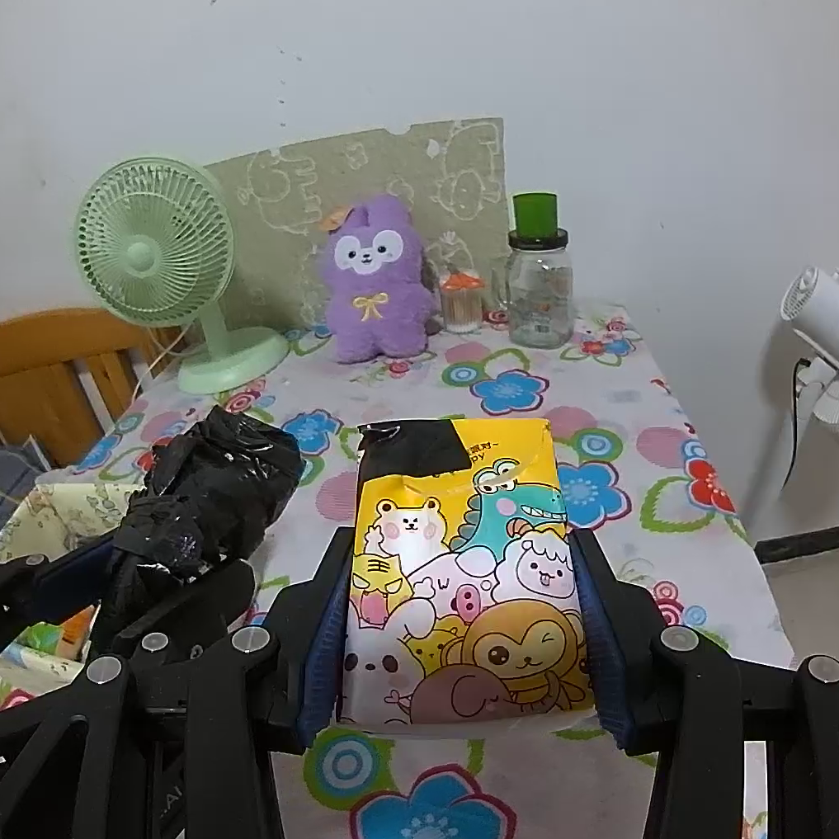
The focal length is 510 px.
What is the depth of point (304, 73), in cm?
55.9
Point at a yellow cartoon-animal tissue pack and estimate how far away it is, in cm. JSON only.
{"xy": [464, 638], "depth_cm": 9.0}
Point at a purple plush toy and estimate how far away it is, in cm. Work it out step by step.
Pixel: (382, 303)
Endpoints: (326, 283), (420, 273)
Span in the image = √((420 − 326)² + (283 − 273)²) = 95 px
Real span ≈ 12.4 cm
Distance from the camera = focal length × real span / span in the image = 510 × 12.4 / 95 = 66.6 cm
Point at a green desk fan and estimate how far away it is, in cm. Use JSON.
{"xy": [153, 240], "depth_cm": 46.5}
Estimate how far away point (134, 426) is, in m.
0.571
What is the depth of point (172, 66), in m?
0.528
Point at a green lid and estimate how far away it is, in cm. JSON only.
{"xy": [533, 210], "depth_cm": 54.4}
